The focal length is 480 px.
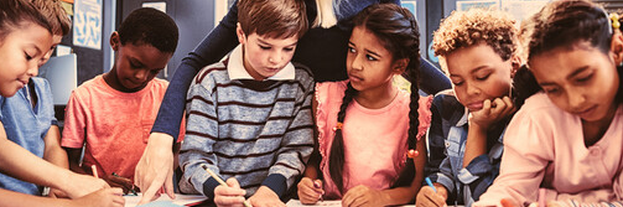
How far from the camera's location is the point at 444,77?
1.21 meters

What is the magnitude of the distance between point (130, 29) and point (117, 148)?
0.36 metres

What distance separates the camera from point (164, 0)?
3182 millimetres

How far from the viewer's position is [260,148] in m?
1.14

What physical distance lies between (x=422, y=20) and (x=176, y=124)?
2.13 meters

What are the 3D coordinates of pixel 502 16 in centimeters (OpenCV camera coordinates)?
(41, -19, 103)

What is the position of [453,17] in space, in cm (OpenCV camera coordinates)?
(31, -19, 104)

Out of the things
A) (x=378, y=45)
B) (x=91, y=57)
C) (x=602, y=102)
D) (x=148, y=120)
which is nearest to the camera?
(x=602, y=102)

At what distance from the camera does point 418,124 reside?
1088 millimetres

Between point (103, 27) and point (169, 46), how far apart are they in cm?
130

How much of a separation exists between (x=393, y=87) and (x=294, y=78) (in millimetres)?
245

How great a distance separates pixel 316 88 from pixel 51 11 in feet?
2.16

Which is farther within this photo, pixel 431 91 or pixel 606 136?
pixel 431 91

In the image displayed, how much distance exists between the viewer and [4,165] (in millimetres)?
999

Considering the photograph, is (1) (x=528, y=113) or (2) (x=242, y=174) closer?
(1) (x=528, y=113)

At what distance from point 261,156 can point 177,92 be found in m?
0.25

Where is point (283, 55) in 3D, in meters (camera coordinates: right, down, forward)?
(-0.07, -0.11, 1.12)

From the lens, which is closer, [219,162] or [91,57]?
[219,162]

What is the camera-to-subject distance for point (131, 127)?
1.45 meters

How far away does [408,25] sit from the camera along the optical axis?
1105 millimetres

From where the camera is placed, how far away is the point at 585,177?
80cm

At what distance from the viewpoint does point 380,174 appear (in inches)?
43.6

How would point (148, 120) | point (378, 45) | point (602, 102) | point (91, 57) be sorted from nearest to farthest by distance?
point (602, 102)
point (378, 45)
point (148, 120)
point (91, 57)
